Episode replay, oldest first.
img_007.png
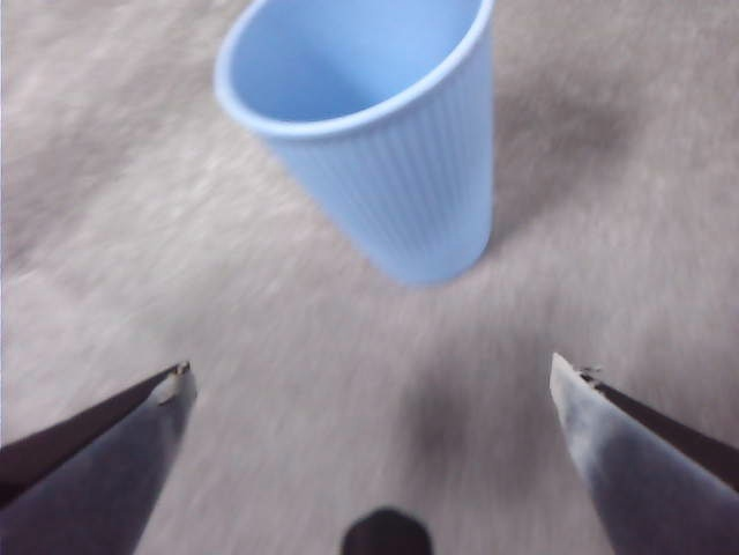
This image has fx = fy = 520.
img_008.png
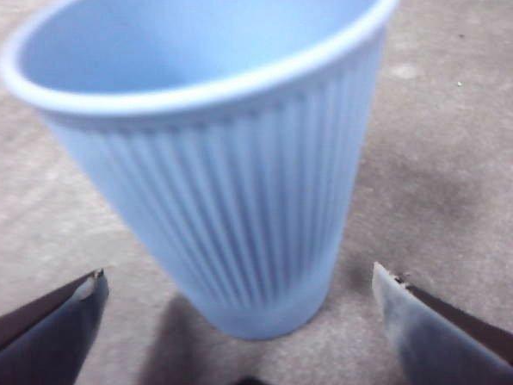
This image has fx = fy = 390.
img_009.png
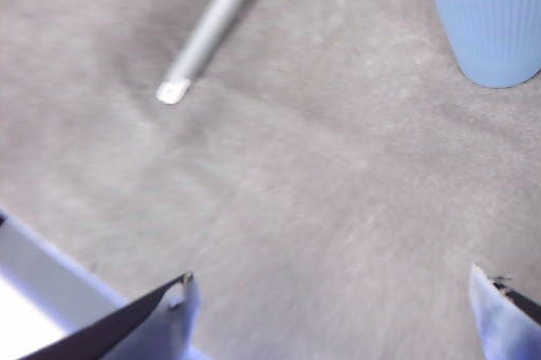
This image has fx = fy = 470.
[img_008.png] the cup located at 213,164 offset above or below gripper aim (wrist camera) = 5.5 cm up
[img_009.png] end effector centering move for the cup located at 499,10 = 7.6 cm to the right, 7.2 cm up
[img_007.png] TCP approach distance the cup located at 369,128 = 2.0 cm
